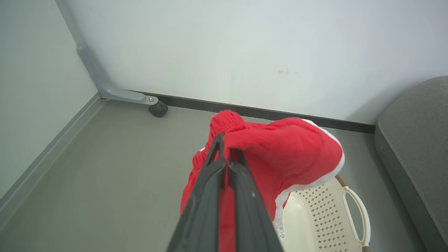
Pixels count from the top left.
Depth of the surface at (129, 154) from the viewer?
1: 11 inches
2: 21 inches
2
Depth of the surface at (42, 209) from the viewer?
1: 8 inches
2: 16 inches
2
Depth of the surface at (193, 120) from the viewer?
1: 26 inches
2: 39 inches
1
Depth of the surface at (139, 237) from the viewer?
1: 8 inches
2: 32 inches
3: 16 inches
3
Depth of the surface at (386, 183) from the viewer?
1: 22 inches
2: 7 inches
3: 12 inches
1
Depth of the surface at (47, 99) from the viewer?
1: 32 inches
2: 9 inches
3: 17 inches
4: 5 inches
3
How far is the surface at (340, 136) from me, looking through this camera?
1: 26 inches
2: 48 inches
1
